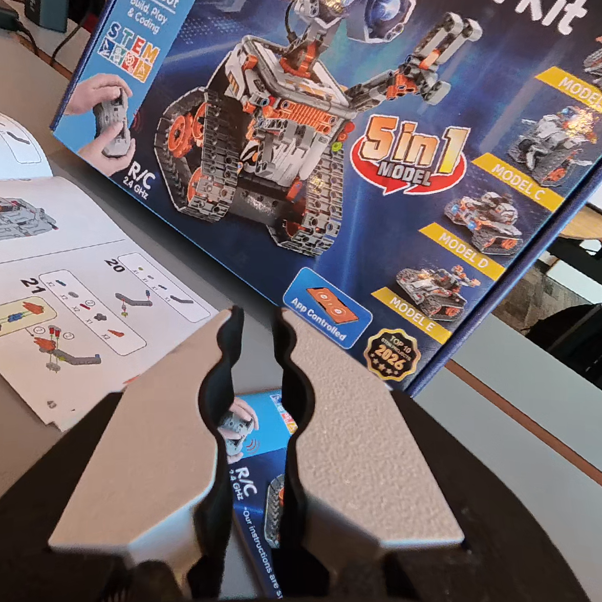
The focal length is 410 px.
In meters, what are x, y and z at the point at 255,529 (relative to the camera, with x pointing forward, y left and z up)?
(0.160, 0.019, -0.095)

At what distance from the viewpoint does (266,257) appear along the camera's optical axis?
26.3cm

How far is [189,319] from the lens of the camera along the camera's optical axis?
0.245 meters

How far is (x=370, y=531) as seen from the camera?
0.206 ft

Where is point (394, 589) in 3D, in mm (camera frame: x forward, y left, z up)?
(59, -14, -44)

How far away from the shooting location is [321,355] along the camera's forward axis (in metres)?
0.107

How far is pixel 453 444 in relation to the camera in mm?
82

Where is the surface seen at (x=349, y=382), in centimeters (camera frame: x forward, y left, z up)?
(9.8, -1.1, -2.0)

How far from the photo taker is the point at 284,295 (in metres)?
0.260

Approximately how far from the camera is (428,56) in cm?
24.4

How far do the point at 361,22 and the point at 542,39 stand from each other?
0.092 meters

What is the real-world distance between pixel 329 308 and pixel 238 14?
19.0cm

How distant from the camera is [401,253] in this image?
9.54 inches

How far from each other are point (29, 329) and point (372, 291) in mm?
182

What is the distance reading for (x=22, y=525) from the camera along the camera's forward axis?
0.193 ft

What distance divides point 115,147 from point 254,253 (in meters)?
0.131
